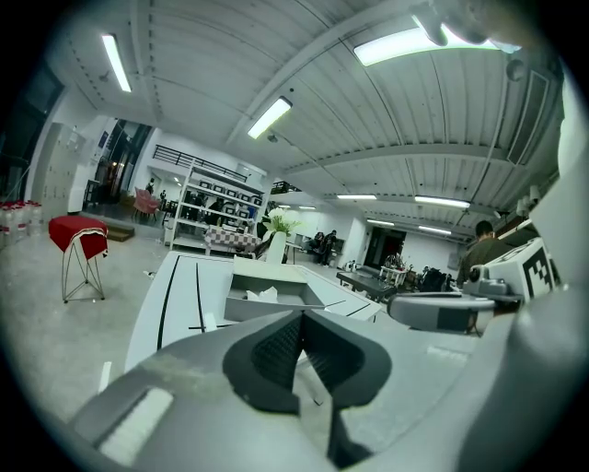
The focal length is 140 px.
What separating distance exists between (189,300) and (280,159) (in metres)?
3.532

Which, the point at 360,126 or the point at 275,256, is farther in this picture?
the point at 360,126

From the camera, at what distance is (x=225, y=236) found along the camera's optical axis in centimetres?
178.7

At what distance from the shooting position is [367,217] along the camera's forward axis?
4.648 metres

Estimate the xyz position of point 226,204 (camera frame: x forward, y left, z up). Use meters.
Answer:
(2.958, 1.612, 0.804)

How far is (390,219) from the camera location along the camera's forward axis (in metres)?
4.213

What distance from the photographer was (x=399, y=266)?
3755 mm

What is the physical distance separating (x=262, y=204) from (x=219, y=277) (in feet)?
10.706

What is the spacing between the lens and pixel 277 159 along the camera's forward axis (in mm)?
3122

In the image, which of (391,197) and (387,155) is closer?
(387,155)

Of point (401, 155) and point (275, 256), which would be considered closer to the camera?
point (275, 256)

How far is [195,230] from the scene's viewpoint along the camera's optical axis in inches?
134.65

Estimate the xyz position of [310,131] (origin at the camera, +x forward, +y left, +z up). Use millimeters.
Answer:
(1948, -232, 1779)

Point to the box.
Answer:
(275, 303)

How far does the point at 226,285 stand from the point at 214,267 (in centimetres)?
13.4

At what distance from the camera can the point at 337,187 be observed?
12.183 ft

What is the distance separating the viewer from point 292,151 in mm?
2685

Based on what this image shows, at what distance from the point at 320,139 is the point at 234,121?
5.315 ft
